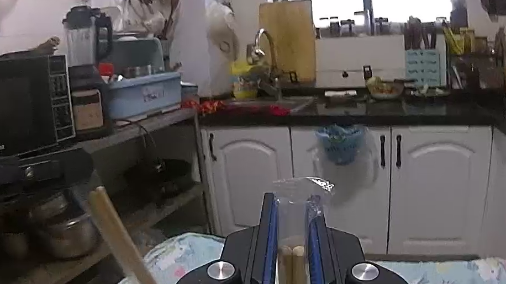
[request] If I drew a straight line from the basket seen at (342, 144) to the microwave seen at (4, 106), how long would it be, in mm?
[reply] From the basket seen at (342, 144) to the microwave seen at (4, 106) it is 1093 millimetres.
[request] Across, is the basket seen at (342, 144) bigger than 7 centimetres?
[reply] Yes.
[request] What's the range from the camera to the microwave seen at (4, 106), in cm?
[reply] The z-distance from the camera to the microwave seen at (4, 106) is 64.0 centimetres.
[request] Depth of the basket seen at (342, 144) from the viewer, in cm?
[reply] Measured from the camera, the basket seen at (342, 144) is 121.8 centimetres away.
